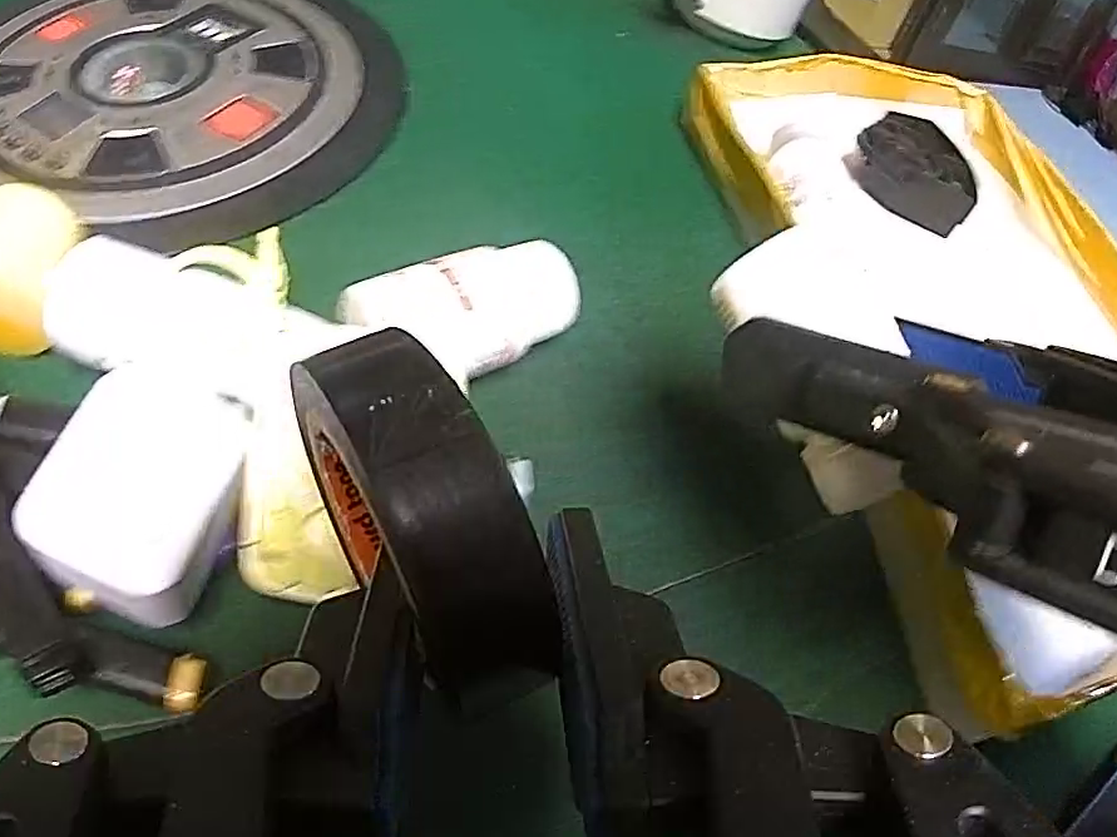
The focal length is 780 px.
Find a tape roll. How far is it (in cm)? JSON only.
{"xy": [414, 483], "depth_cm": 8.7}
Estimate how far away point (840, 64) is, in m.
0.327
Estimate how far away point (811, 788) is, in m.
0.064
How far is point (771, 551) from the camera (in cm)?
20.9
